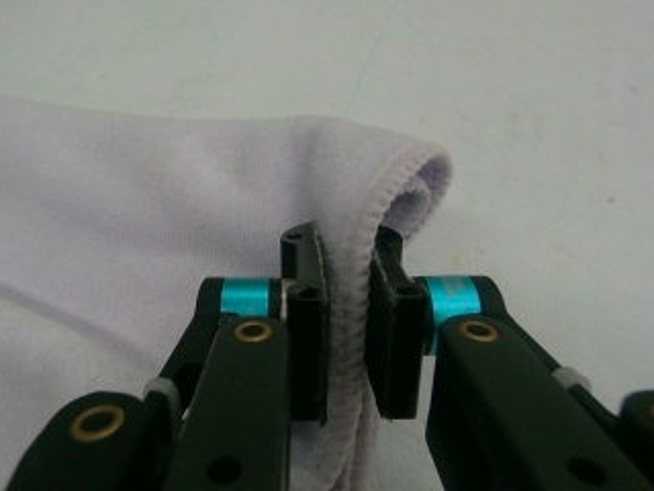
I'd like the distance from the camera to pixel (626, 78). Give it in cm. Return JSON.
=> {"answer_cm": 18}
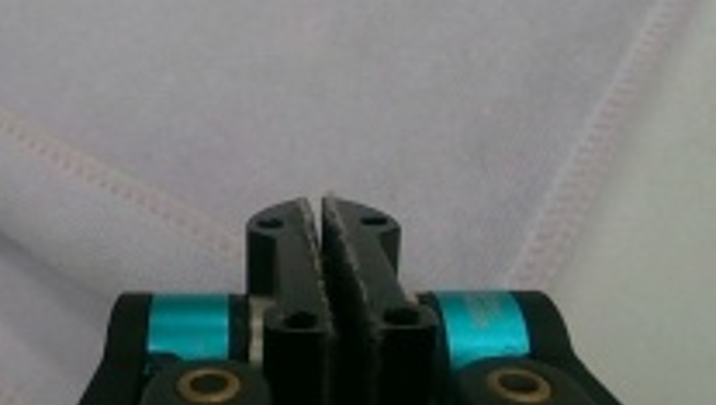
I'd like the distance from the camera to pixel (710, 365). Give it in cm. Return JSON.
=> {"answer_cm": 13}
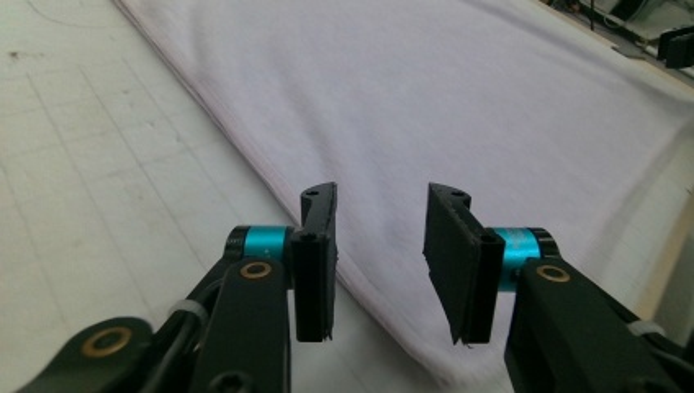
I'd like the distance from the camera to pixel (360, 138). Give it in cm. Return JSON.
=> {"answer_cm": 19}
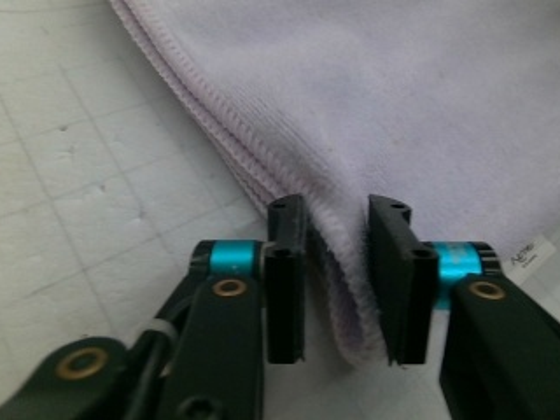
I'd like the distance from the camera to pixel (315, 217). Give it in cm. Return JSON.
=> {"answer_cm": 10}
